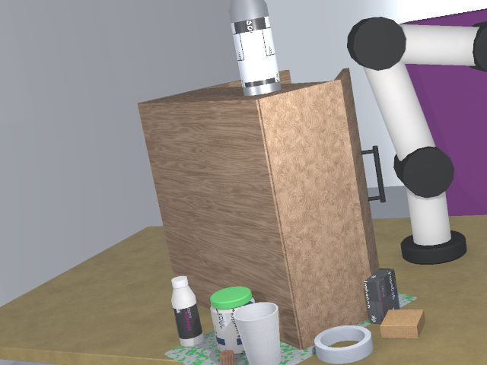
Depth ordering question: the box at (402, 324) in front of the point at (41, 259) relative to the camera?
yep
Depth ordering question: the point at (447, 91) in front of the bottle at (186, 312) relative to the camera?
nope
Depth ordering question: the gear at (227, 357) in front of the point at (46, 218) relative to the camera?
yep
